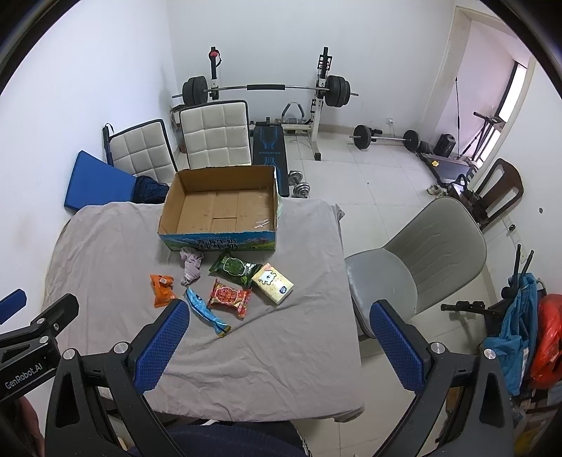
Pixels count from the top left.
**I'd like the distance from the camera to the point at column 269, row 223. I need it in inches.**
27 in

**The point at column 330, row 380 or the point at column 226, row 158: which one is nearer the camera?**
the point at column 330, row 380

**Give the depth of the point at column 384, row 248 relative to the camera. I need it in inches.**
39 in

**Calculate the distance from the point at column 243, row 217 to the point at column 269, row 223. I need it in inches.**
3 in

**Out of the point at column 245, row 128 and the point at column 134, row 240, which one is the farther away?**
the point at column 245, row 128

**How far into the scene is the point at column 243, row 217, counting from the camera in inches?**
27 in

